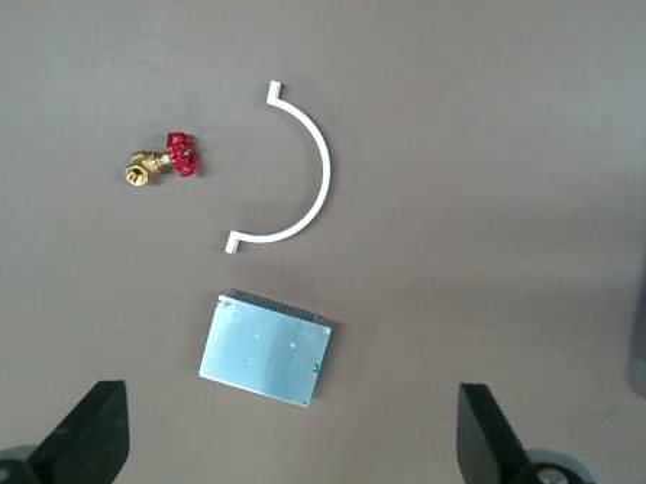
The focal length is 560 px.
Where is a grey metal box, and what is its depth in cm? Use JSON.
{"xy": [267, 347], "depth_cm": 62.7}
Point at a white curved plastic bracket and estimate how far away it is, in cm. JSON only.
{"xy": [273, 100], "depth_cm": 61.7}
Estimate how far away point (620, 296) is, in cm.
64.1
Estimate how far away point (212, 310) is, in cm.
66.4
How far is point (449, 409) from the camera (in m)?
0.664
